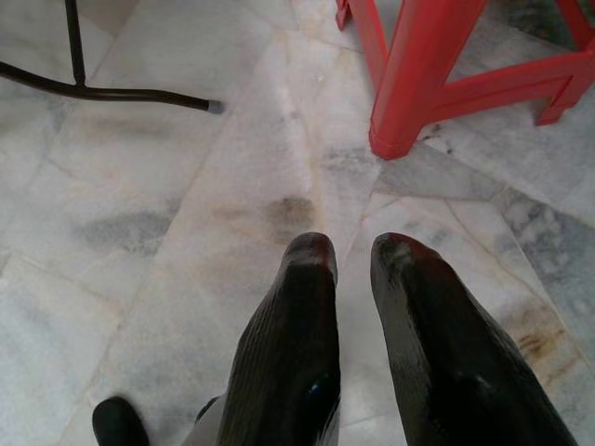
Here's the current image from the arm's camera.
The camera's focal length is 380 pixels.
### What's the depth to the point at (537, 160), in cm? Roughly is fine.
Approximately 69cm.

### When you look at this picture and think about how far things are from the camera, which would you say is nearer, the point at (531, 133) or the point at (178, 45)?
The closer one is the point at (531, 133).

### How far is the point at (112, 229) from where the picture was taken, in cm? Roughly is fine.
73cm or so.

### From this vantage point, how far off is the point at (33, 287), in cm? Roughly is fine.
72cm, roughly.

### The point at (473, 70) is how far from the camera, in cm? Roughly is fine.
It's 73cm away.

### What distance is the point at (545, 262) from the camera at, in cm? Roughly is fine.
Approximately 65cm.

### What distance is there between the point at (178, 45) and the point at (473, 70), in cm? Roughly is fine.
About 63cm, straight-line.

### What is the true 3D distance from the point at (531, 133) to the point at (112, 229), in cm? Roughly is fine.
Around 82cm, point to point.

